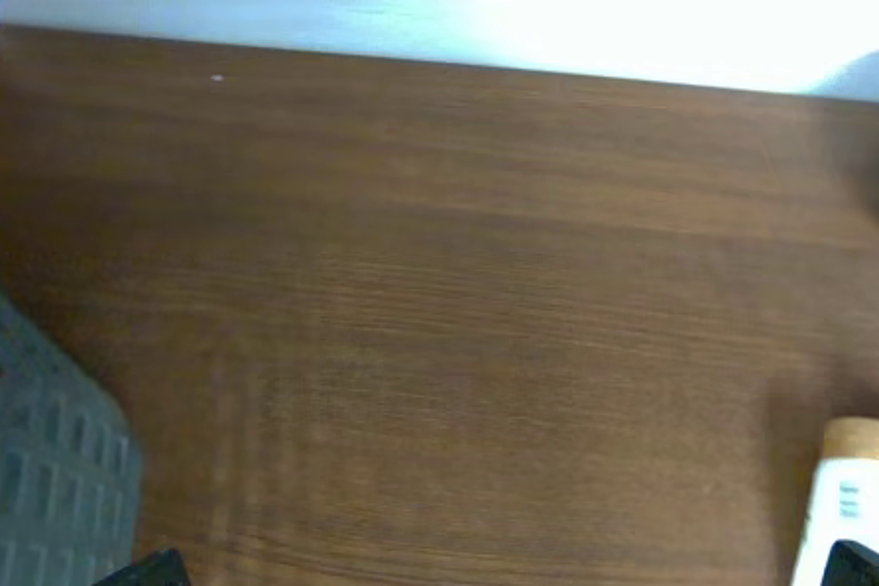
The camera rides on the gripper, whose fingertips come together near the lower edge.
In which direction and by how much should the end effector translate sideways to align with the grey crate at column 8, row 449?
That's 21.6 centimetres to the left.
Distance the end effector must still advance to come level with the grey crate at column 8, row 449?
15.4 centimetres or so.
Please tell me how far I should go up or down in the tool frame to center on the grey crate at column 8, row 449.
Move the gripper 8.3 centimetres down.
